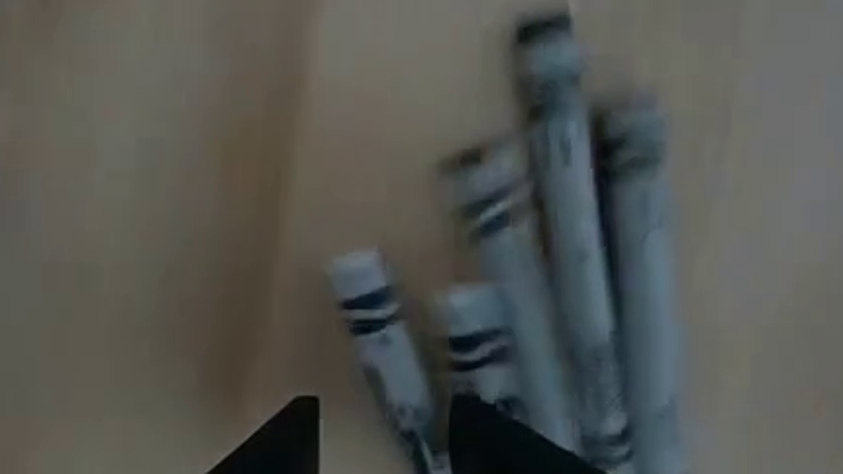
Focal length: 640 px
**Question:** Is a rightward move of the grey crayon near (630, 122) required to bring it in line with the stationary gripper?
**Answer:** Nope.

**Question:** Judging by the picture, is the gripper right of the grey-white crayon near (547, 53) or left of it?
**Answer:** Left.

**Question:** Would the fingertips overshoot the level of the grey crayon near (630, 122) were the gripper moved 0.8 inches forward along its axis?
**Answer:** Yep.

